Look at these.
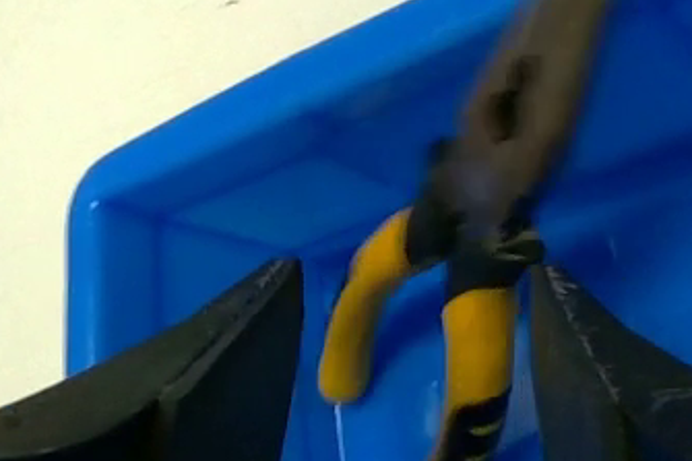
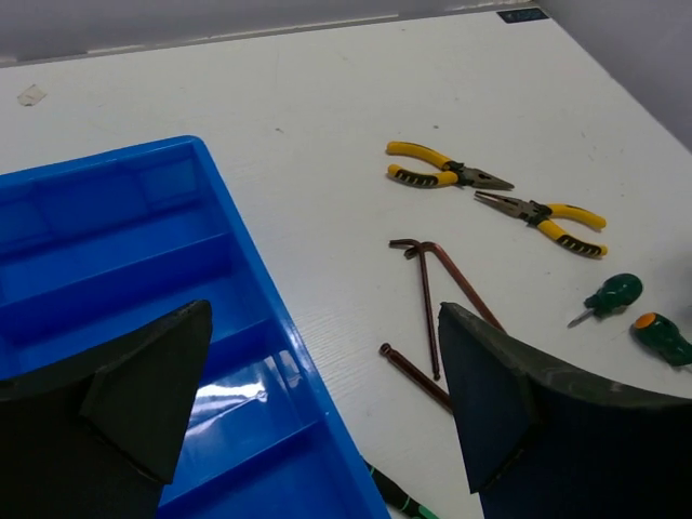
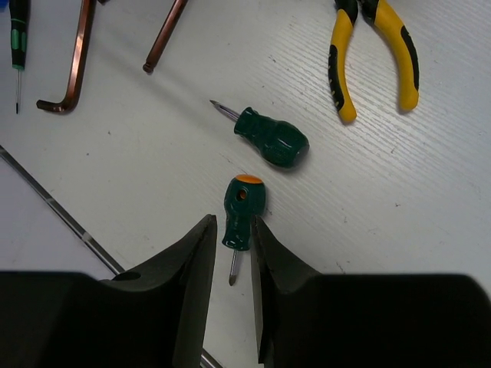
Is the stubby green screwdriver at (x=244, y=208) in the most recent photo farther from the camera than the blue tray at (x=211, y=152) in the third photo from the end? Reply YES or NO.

YES

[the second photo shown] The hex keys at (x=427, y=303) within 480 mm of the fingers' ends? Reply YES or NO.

YES

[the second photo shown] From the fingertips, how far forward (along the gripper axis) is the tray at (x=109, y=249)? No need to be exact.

About 169 mm

